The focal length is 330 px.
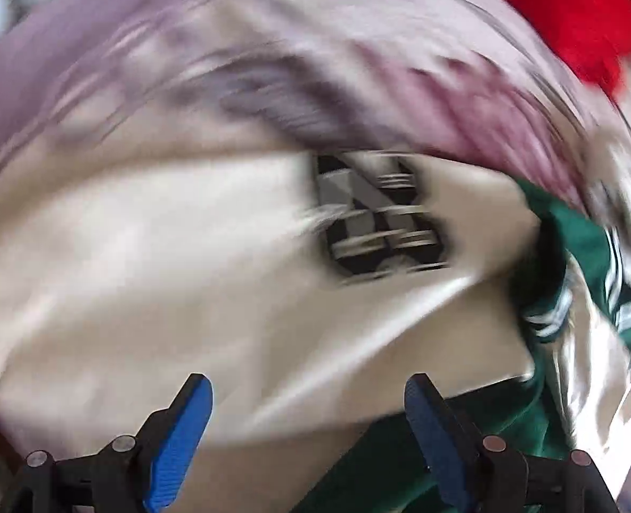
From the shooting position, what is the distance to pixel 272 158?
22.8 centimetres

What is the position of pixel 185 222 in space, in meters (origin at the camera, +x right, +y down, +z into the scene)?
(-0.084, -0.023, 0.200)

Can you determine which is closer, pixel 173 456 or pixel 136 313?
pixel 173 456

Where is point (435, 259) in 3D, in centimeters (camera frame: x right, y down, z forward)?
(8.3, 0.1, 21.5)

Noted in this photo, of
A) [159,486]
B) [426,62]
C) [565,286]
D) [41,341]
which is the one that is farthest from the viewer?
[426,62]

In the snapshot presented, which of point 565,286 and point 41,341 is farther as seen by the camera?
point 565,286

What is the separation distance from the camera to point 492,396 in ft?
0.629

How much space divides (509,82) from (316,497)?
549mm

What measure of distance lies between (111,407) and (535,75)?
73.6 cm

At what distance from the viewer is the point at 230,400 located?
18.3 cm

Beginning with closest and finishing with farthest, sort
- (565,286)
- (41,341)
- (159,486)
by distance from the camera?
(159,486) → (41,341) → (565,286)

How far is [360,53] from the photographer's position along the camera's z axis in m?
0.286

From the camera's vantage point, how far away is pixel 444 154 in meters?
0.280

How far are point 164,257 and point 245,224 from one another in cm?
5.7

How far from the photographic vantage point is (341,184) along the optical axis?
9.22 inches

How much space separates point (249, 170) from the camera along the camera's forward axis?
0.724 feet

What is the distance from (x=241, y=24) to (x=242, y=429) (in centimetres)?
35.2

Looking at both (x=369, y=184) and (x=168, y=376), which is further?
(x=369, y=184)

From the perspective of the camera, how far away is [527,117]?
14.29 inches

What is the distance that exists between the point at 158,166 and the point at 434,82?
28.9 cm

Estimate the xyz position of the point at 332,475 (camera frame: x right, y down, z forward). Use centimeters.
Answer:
(1.2, 14.5, 18.1)

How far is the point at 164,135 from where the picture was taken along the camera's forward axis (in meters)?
0.211

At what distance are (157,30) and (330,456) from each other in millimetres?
394
